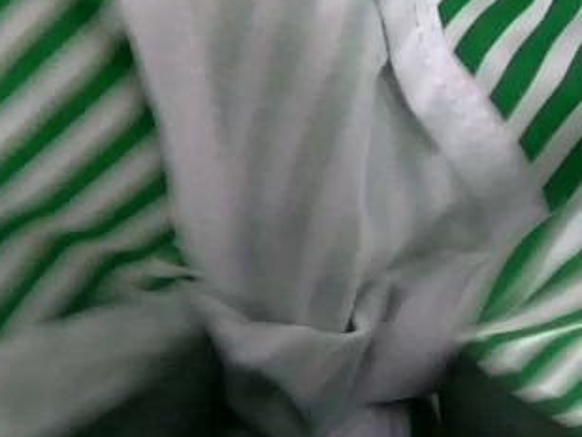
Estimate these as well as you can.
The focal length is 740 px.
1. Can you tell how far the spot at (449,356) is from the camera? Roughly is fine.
12 centimetres
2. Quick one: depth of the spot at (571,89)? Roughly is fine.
13 centimetres
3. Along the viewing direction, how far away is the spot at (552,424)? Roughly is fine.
9 centimetres
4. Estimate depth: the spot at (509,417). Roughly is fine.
10 centimetres
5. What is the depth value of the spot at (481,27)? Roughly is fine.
12 centimetres
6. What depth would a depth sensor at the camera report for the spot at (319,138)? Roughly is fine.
12 centimetres
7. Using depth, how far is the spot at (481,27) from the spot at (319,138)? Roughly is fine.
3 centimetres
